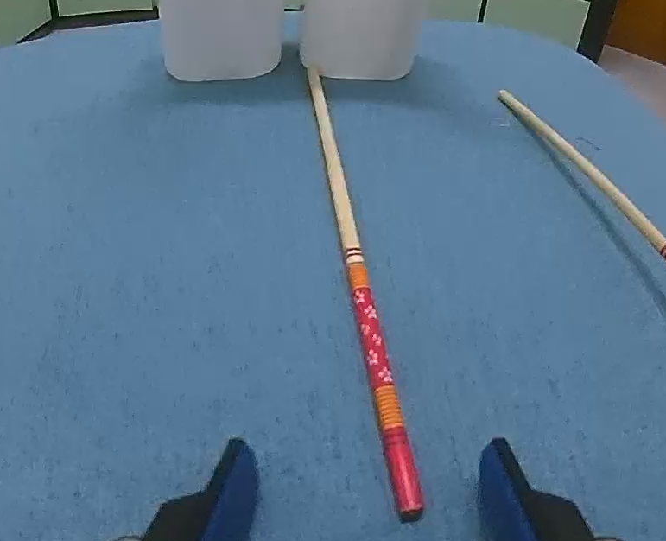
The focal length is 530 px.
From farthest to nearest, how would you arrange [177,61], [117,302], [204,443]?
[177,61] > [117,302] > [204,443]

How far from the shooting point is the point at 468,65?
31.3 cm

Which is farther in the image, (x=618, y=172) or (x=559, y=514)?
(x=618, y=172)

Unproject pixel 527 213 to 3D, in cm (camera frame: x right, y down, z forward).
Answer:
(7.8, -2.4, 20.3)

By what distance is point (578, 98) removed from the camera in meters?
0.301

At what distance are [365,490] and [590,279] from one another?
116 millimetres

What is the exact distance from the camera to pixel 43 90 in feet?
0.883

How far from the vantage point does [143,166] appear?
211 mm

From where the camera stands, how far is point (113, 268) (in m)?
0.169

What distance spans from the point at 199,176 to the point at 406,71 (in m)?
0.147

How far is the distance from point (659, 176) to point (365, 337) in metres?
0.202

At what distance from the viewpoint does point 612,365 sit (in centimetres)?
15.1

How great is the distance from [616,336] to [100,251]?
0.180m

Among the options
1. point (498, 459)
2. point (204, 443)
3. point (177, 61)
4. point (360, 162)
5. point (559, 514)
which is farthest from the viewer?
point (177, 61)

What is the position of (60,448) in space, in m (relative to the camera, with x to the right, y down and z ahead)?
(-0.073, 0.045, 0.121)

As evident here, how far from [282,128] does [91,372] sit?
0.142 m

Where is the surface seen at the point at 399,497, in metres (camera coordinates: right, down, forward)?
(0.015, 0.053, 0.116)

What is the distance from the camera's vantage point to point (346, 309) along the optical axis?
161 mm

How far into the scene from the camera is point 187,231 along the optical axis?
18.3 centimetres

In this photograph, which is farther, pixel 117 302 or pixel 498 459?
pixel 117 302

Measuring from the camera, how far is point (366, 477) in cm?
12.2

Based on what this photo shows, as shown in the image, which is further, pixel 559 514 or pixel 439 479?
pixel 439 479

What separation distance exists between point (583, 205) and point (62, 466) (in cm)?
21.8
